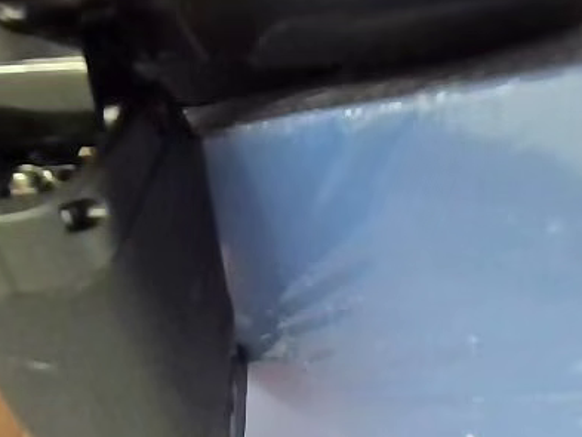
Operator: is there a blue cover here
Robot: Yes
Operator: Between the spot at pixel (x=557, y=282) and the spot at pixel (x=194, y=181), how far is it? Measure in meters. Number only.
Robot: 0.054
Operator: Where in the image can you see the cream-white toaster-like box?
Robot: No cream-white toaster-like box in this image
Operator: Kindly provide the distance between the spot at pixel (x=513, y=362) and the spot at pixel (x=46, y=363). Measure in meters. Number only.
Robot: 0.070
